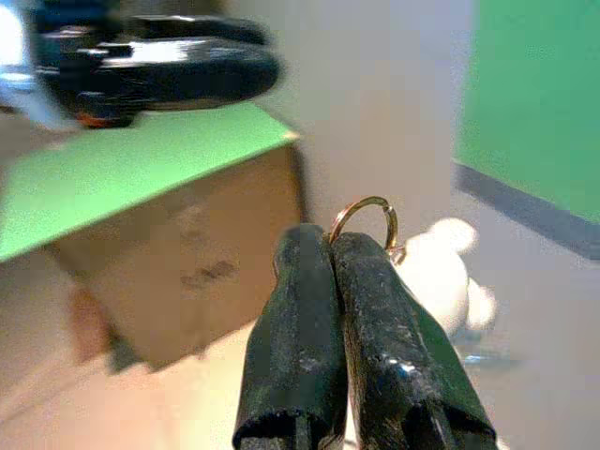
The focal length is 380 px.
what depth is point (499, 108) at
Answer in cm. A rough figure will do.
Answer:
35 centimetres or so.
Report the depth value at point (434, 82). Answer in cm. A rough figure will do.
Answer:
The camera is 42 centimetres from point (434, 82).
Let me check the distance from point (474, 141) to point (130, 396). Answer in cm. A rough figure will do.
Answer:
My estimate is 95 centimetres.
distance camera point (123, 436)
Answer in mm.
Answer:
The camera is 843 millimetres from point (123, 436).
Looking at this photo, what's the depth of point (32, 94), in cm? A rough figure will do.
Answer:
I'd estimate 17 centimetres.
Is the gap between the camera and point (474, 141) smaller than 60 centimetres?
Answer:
yes
